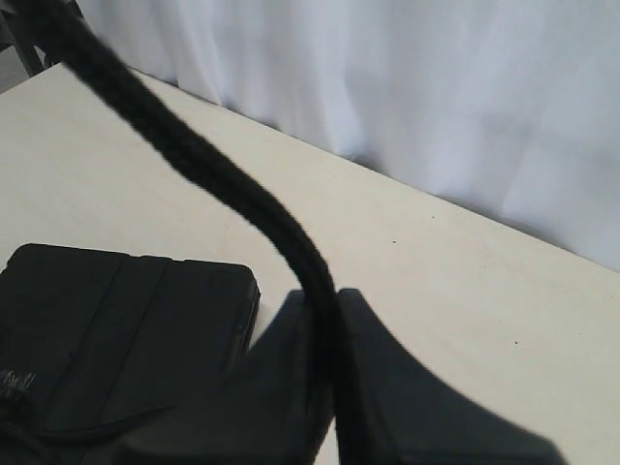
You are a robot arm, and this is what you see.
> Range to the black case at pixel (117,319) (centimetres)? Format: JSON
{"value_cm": 37}
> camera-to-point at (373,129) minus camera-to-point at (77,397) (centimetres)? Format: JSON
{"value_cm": 22}
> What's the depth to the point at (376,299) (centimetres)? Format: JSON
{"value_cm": 45}
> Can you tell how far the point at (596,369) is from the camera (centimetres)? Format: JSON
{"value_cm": 40}
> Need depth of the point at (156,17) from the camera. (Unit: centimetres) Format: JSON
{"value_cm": 61}
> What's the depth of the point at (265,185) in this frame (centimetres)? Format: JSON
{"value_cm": 56}
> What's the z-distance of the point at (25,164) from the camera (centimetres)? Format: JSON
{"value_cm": 59}
